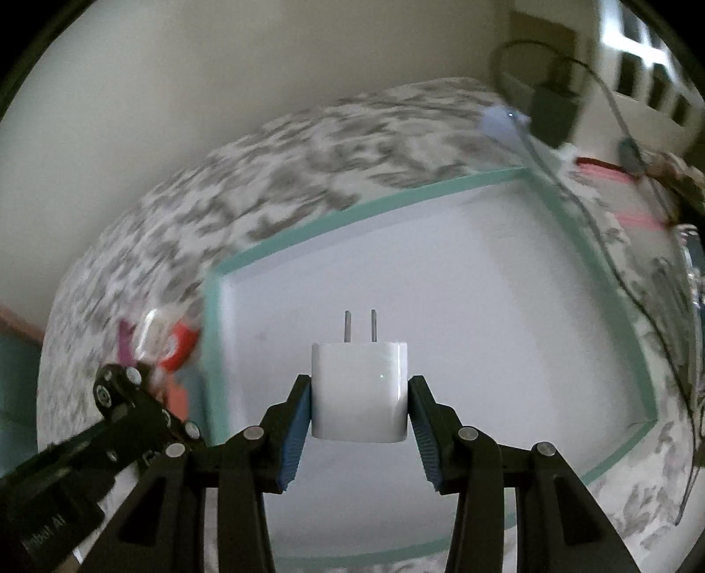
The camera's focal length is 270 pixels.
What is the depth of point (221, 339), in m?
0.196
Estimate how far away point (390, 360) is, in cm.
10.0
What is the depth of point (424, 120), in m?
0.275
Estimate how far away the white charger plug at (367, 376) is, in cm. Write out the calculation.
Actual size: about 3.6 cm
Edge pixels: (312, 376), (406, 376)
Apparent size = 406 - 312 = 94 px
Depth = focal length * actual size / apparent size = 270 * 3.6 / 94 = 10.3 cm
